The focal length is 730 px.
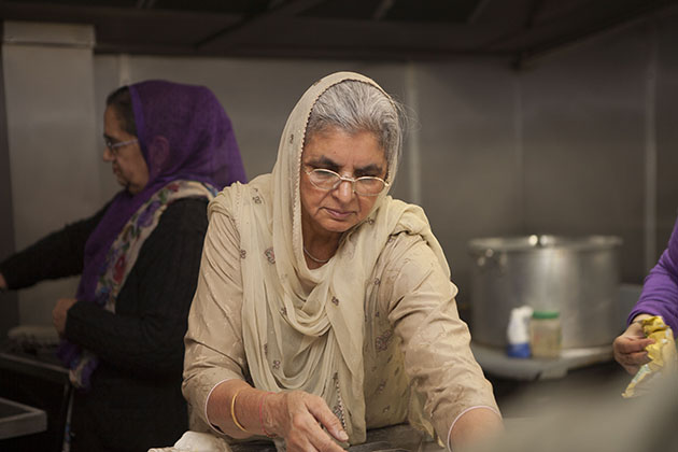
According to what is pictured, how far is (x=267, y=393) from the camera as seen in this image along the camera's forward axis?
105cm

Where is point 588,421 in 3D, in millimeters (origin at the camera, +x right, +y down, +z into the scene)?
(137, 107, 399)

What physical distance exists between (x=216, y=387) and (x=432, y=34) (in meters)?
2.03

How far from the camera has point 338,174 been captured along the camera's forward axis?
1.11 metres

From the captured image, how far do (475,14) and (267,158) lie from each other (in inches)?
38.3

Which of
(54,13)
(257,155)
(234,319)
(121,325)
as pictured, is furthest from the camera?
(257,155)

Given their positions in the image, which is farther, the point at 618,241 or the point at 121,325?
the point at 618,241

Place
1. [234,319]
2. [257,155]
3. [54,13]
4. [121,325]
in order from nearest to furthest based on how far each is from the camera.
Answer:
1. [234,319]
2. [121,325]
3. [54,13]
4. [257,155]

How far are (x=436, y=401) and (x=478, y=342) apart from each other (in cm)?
173

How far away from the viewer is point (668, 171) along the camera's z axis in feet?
9.46

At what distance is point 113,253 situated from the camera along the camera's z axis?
1.67 metres

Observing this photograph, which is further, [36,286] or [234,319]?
[36,286]

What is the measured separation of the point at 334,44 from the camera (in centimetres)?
277

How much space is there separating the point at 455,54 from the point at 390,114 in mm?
2130

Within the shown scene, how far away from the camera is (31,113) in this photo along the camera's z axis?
8.03ft

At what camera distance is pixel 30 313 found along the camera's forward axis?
2471 mm

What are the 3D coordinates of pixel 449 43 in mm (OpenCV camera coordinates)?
(448, -741, 2943)

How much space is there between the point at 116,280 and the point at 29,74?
3.70ft

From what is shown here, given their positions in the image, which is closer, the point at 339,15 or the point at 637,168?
the point at 339,15

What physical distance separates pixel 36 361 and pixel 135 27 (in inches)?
43.6

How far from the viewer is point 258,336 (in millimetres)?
1160

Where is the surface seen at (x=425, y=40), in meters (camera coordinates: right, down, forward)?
(0.34, -0.73, 2.86)

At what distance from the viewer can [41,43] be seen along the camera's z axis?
238 centimetres
